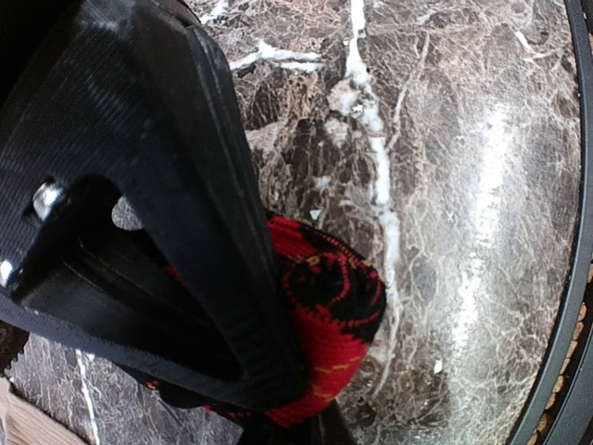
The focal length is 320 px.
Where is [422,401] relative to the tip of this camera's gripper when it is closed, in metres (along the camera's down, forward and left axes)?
(0.011, 0.004, -0.047)

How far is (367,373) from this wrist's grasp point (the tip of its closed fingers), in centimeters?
2.8

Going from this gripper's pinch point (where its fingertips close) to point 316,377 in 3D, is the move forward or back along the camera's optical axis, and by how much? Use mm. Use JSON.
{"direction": "back", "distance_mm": 30}

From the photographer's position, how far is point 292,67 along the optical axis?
119 millimetres

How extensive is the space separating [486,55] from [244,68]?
10.2 centimetres

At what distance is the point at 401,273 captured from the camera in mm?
103

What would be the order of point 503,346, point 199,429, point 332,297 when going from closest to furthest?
point 332,297 < point 503,346 < point 199,429

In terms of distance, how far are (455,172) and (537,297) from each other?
5.5 cm

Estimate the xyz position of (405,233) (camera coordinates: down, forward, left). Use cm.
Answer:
(0.3, 10.3, -4.0)

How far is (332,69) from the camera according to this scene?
0.375ft

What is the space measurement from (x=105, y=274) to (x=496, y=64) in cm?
14.5

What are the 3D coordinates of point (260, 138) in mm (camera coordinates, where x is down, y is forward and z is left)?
(-33, 121, 11)

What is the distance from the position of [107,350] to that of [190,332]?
18 mm

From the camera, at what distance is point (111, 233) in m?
0.07

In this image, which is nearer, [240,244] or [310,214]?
[240,244]

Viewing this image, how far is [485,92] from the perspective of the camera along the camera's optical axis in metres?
0.10

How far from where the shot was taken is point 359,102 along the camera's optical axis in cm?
11.1

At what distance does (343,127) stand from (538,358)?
0.375ft

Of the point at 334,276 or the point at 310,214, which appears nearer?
the point at 334,276

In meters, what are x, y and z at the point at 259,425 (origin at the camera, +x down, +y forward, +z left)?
(0.048, 0.065, 0.007)

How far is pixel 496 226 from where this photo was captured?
94 mm

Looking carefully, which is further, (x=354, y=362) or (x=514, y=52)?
(x=514, y=52)

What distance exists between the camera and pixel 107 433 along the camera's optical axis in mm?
141

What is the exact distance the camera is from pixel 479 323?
93 mm

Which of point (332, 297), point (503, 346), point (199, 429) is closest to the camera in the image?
point (332, 297)

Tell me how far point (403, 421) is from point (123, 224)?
5.84 inches

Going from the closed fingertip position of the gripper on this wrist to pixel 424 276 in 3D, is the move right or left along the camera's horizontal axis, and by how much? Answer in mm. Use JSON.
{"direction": "right", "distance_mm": 44}
